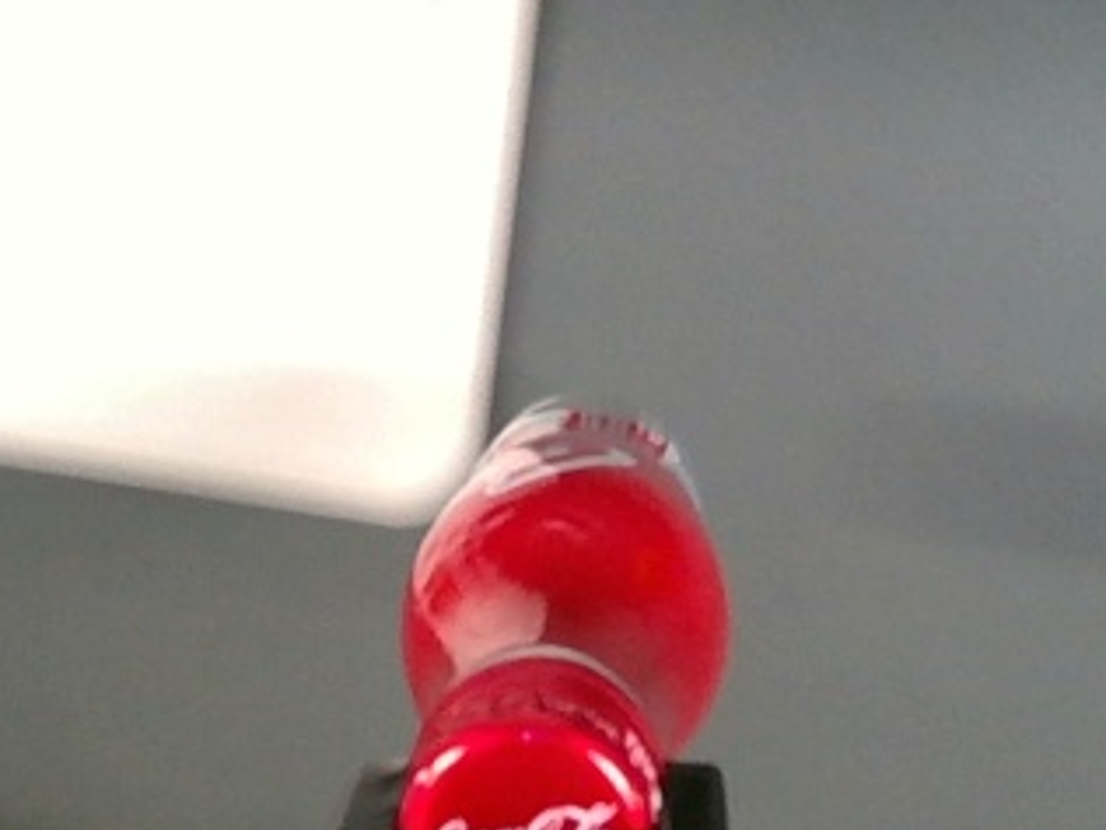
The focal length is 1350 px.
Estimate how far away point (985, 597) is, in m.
0.52
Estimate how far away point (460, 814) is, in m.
0.13
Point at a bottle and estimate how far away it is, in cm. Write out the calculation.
Position in the image: (568, 600)
Edge pixels: (409, 672), (720, 681)
Size in the image = sqrt((720 - 409)^2 + (681 - 672)^2) = 311 px
Physical size ≈ 4.4 cm
Distance from the camera = focal length * physical size / size in the image = 1350 * 4.4 / 311 = 19.1 cm
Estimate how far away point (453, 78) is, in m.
0.48
